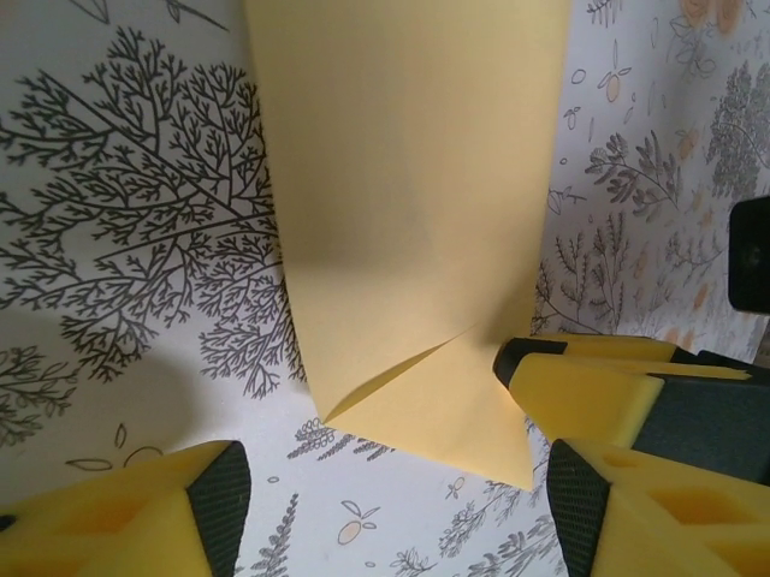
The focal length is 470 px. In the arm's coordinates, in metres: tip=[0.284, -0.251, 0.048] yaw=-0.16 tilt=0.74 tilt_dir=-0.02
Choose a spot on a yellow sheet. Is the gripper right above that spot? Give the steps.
Yellow sheet: at (410, 117)
Going straight down, the gripper lands at: (308, 394)
Offset right in the image ≈ 0.033 m
Offset up in the image ≈ 0.065 m
Image right, in the arm's axes = (cos(yaw), sin(yaw)) = (cos(-0.16), sin(-0.16)) = (0.987, -0.159)
Image up, in the arm's axes = (-sin(yaw), cos(yaw)) = (0.159, 0.987)
Move = offset right · image right + offset up · image up = 0.033 · (0.987, -0.159) + 0.065 · (0.159, 0.987) = (0.043, 0.059) m
Target = tip + move = (0.284, -0.251) + (0.043, 0.059) = (0.327, -0.192) m
Length of the move = √(0.043² + 0.059²) = 0.073 m
Lined up (within 0.02 m)? 0.073 ≥ 0.02, so no
